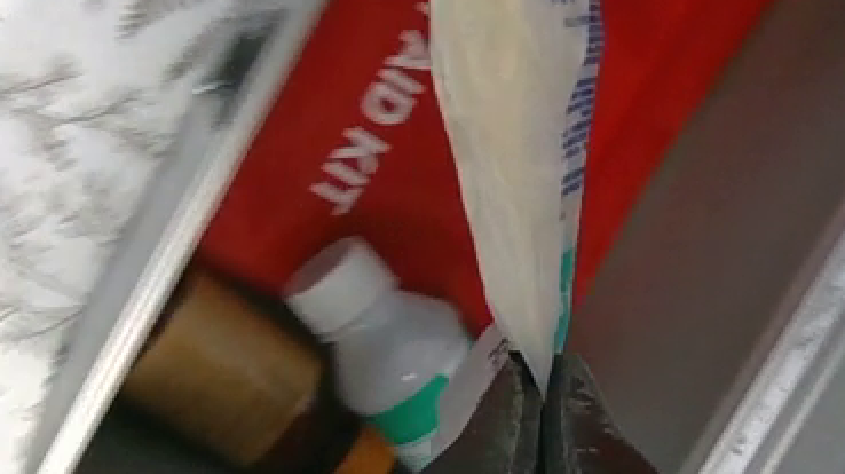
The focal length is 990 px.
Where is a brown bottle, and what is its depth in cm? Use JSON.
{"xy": [227, 378], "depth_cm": 29.6}
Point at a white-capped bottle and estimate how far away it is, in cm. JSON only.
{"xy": [395, 333], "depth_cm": 30.9}
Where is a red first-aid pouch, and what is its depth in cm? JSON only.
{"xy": [349, 172], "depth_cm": 31.0}
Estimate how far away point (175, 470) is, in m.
0.293
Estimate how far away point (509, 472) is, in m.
0.096
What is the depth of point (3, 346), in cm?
31.5
